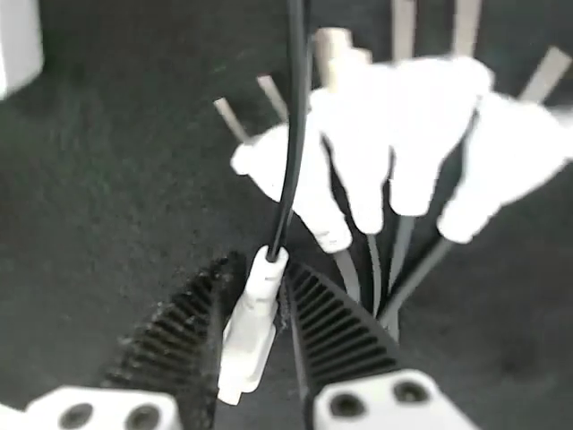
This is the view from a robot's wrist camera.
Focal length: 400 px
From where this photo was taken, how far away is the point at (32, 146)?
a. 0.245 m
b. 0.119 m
b
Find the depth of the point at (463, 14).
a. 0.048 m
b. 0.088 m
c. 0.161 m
b
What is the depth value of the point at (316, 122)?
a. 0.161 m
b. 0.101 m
b
